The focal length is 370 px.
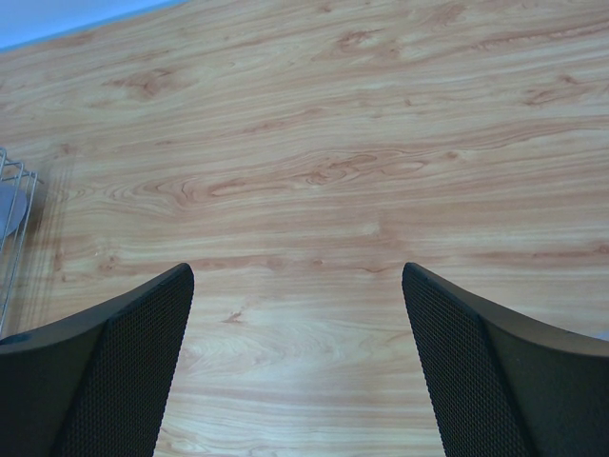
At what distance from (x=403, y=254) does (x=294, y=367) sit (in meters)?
0.159

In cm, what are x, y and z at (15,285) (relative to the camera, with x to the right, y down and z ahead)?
(-39.9, 8.2, 51.0)

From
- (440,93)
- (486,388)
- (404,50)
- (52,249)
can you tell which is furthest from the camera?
(52,249)

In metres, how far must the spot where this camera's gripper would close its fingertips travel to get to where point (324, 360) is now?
0.243

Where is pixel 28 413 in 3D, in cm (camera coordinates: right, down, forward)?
(-4.6, 3.2, 6.2)

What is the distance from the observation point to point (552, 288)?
326 mm

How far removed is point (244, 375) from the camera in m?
0.381

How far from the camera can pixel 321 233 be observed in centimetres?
40.5

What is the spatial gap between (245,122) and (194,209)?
0.132 meters

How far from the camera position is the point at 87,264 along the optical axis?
0.485 metres

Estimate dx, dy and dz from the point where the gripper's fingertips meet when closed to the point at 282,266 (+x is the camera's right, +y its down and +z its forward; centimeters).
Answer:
(-1.9, 2.3, 25.7)

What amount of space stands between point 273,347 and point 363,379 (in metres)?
0.095

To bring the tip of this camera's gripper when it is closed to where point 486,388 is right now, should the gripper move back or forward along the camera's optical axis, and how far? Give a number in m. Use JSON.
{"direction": "back", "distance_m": 0.065}

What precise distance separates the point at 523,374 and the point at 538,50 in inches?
17.72

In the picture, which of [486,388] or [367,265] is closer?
[486,388]

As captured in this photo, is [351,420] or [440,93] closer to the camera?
[351,420]

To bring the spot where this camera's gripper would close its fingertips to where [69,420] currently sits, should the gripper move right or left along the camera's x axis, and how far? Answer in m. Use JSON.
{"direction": "left", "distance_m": 0.044}

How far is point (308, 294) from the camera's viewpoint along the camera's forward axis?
1.273ft

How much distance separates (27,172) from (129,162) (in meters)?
0.162

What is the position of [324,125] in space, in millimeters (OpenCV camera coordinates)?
(30, -123, 445)

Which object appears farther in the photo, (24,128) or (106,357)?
(24,128)

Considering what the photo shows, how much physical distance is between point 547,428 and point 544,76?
0.434 m

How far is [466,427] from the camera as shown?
9.5 cm

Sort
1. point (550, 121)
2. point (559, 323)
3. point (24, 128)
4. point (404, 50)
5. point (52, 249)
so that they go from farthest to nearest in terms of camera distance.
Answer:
point (24, 128) > point (52, 249) > point (404, 50) > point (550, 121) > point (559, 323)

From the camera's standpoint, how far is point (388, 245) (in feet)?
1.246

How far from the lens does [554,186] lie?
1.152ft

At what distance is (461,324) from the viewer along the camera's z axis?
9.7cm
